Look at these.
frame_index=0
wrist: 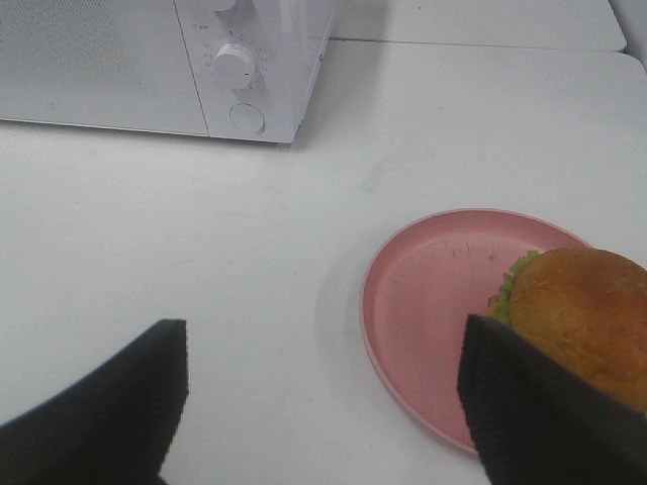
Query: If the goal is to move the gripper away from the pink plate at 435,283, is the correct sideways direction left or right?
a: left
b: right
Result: a
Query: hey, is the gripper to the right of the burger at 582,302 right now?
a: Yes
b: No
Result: b
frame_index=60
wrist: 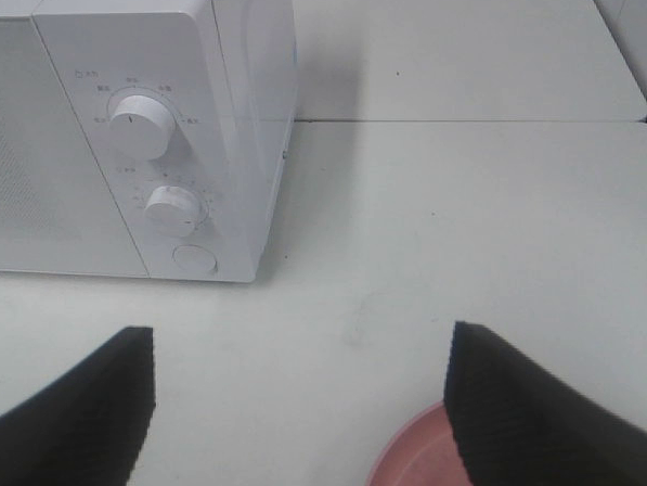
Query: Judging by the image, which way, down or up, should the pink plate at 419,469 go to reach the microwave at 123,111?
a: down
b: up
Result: b
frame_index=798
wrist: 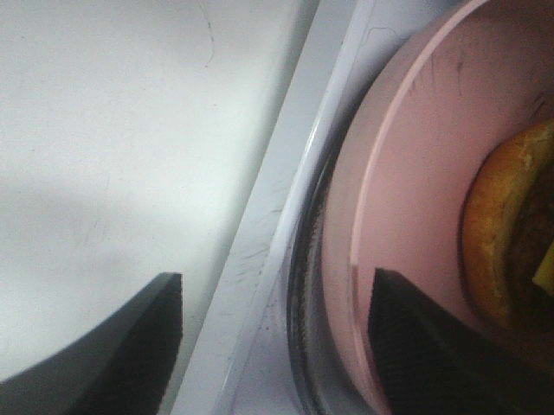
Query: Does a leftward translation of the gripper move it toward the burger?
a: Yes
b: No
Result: b
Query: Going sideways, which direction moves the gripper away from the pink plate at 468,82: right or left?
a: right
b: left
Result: b
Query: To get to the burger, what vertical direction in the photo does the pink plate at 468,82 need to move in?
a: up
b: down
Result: b
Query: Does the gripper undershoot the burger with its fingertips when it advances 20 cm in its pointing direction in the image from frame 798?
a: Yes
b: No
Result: b
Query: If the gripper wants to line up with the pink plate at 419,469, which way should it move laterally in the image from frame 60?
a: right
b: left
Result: a
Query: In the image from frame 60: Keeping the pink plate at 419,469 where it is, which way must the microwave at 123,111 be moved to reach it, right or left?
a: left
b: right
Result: b
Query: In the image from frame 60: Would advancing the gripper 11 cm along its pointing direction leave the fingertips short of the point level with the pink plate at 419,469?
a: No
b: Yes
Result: b
